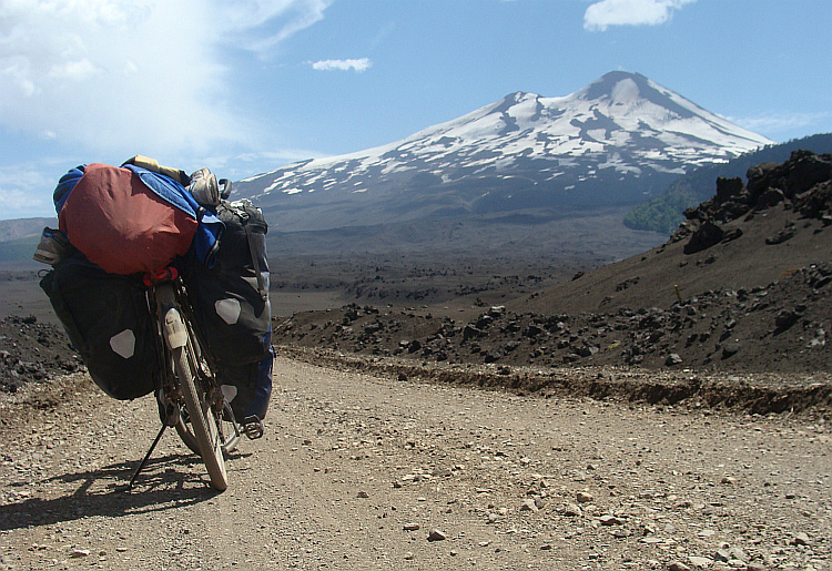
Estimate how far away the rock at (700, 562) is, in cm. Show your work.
Opposite edges: (688, 560), (712, 562)
Real size ≈ 10.9 cm
Size in the image = √((712 - 688)² + (562 - 560)²) = 24 px
Focal length ≈ 700 px
Depth = focal length × real size / size in the image = 700 × 10.9 / 24 = 317.9 cm
